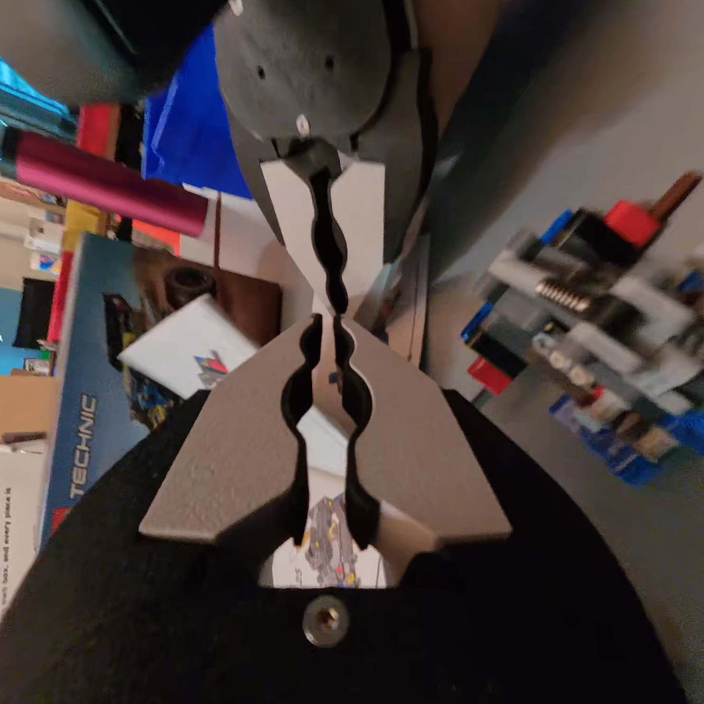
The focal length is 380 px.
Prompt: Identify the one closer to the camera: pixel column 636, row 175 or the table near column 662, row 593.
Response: the table near column 662, row 593

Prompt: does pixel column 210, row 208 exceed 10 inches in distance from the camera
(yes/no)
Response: yes

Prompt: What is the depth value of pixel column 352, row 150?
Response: 5.6 inches

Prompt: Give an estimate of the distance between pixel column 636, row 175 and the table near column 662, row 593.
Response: 5.2 inches

